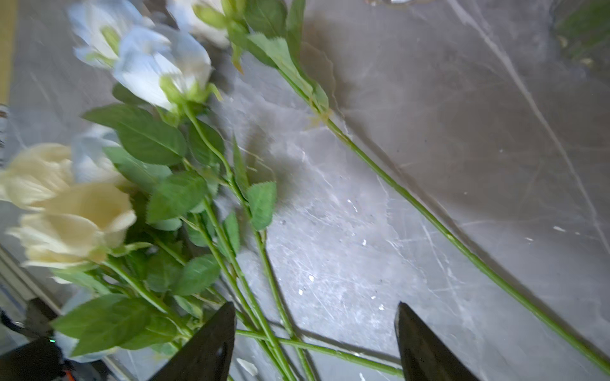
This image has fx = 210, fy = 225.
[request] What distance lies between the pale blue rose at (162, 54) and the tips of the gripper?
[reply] ~206 mm
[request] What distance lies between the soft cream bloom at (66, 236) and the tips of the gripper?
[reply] ~199 mm
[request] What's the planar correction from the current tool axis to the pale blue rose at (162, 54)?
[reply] 120 mm left and 103 mm up
